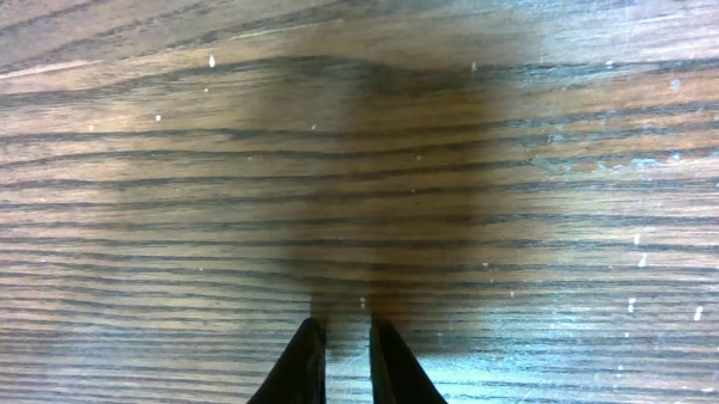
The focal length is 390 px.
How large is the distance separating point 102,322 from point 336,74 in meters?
0.10

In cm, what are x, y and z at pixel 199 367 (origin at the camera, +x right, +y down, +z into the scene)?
(-4.6, 4.8, 11.1)

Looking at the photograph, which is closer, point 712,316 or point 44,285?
point 712,316

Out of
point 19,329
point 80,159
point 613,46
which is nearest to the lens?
point 613,46

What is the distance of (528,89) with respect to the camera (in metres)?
0.07

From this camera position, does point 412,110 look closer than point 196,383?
Yes

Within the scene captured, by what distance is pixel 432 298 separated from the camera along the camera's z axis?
9.2 cm

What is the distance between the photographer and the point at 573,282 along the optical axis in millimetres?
85

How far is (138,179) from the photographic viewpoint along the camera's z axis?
96 millimetres

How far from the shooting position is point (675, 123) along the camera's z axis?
0.237 feet

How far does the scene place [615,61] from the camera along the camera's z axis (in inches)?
2.79

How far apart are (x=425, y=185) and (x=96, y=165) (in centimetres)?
8.2

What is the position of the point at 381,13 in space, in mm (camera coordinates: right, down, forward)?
(4, -37, 75)

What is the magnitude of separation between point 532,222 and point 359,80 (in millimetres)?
47

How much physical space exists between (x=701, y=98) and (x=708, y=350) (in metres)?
0.06

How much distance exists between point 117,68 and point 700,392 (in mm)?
152

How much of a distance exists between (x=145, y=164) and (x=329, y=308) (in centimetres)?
5.8

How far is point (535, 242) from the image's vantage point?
8.4 centimetres

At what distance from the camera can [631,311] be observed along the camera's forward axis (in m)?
0.08

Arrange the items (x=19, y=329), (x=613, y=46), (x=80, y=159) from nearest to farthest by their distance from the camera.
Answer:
1. (x=613, y=46)
2. (x=80, y=159)
3. (x=19, y=329)

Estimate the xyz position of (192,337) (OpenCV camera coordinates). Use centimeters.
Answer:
(-4.7, 3.8, 10.8)

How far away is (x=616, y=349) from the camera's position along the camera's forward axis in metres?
0.09

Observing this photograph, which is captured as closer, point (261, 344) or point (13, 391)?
point (261, 344)
